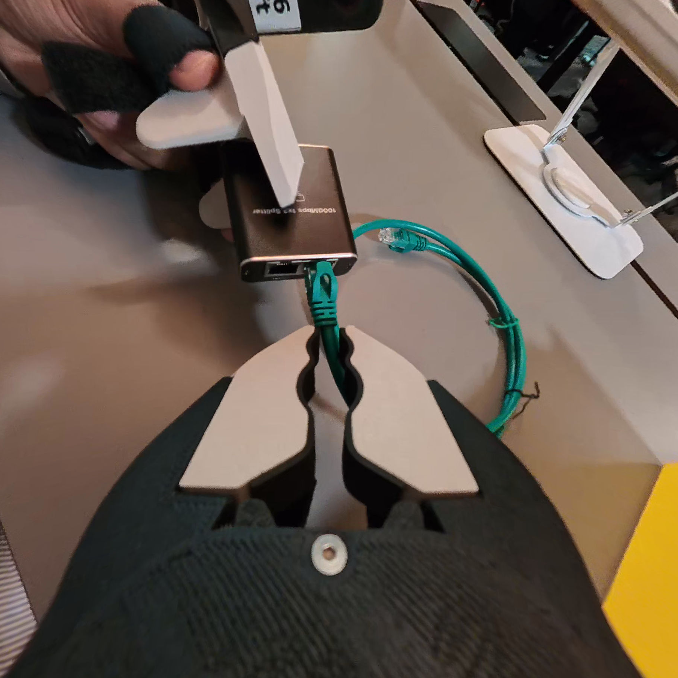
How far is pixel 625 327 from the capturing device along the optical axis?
32.3 cm

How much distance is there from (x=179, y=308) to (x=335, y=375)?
0.098m

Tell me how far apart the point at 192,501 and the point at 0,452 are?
11.7 cm

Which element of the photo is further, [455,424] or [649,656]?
[649,656]

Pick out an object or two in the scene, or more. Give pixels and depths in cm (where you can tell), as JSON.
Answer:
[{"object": "switch", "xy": [290, 216], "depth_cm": 13.2}, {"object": "green ethernet cord", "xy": [335, 360]}, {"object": "plug boot", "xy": [323, 298], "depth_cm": 13.0}, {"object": "yellow bin", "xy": [656, 593], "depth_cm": 16.9}, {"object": "grey table", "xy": [88, 336], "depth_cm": 14.1}]

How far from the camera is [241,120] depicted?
11.5 centimetres

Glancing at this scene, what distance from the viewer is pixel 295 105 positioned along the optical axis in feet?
0.887

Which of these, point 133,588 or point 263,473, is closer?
point 133,588

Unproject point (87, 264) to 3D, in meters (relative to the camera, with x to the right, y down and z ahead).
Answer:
(-0.131, -0.038, 0.154)

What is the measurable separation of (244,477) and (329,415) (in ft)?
0.349

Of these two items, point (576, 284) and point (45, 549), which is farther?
point (576, 284)

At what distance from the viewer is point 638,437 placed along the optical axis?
25.9 cm

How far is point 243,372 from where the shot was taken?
0.318ft

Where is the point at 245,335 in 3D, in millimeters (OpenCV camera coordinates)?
(-54, -2, 170)

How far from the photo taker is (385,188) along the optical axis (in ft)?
0.887

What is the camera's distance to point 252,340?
0.171m

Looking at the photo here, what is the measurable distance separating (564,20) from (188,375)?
7.010 feet

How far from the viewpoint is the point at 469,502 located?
0.063m
